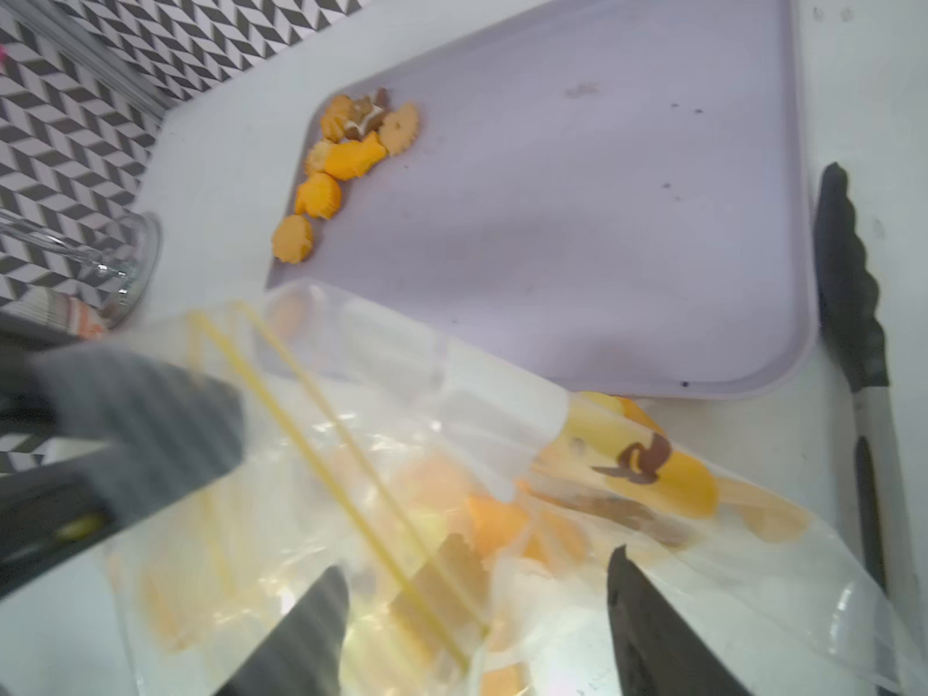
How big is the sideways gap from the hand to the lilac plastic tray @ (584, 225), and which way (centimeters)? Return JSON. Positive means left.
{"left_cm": -8.2}

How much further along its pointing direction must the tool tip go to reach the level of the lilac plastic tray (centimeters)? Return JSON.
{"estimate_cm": 18.1}

